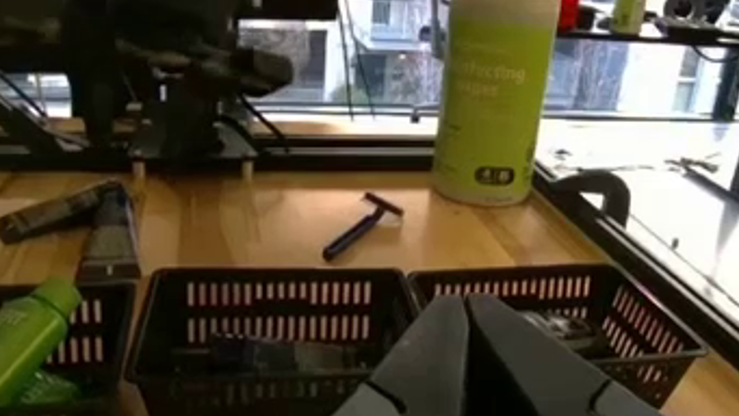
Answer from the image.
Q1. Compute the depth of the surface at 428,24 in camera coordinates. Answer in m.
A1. 3.627 metres

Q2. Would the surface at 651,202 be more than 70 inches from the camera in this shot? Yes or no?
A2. Yes

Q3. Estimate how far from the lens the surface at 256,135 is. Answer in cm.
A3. 78.3 centimetres

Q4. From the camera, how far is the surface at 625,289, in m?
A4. 0.469 metres

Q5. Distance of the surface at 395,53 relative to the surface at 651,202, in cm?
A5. 147.9 centimetres

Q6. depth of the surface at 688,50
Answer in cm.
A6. 393.5 centimetres

